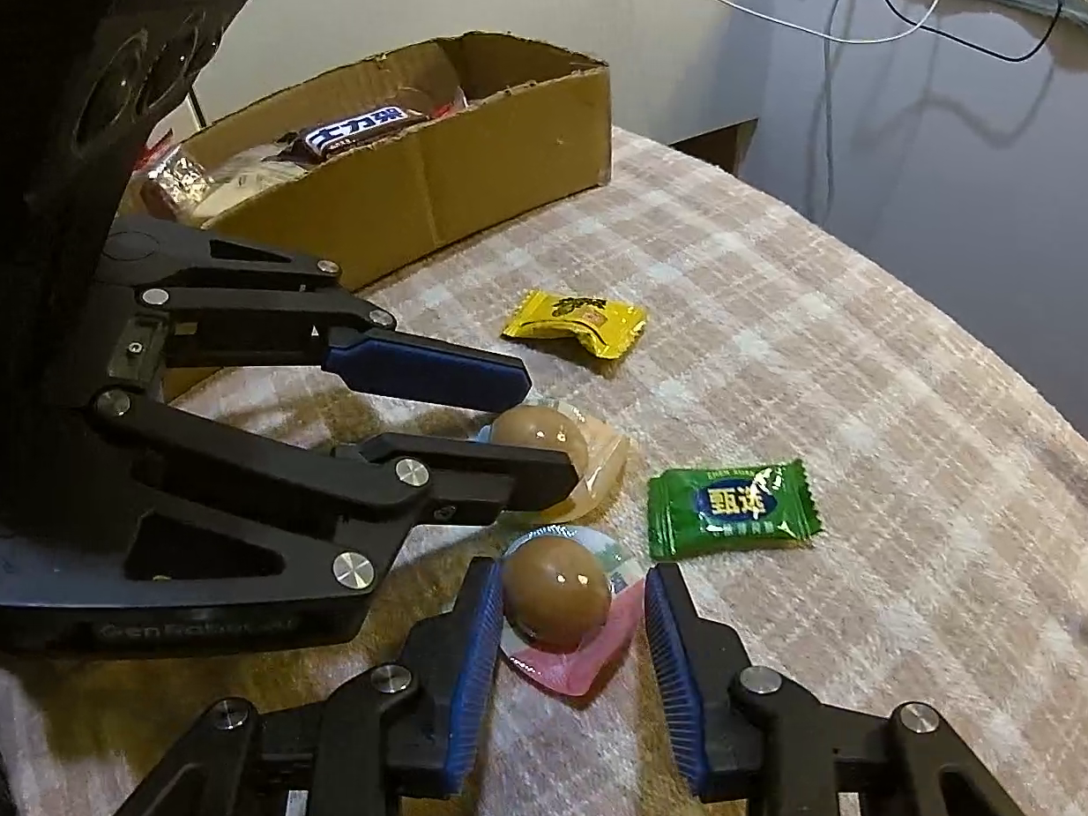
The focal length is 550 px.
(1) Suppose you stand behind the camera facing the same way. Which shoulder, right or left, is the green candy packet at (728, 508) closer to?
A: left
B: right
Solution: B: right
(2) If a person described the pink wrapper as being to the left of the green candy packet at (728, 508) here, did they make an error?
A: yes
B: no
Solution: B: no
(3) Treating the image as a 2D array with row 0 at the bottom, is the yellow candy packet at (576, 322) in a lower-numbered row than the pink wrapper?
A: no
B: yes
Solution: A: no
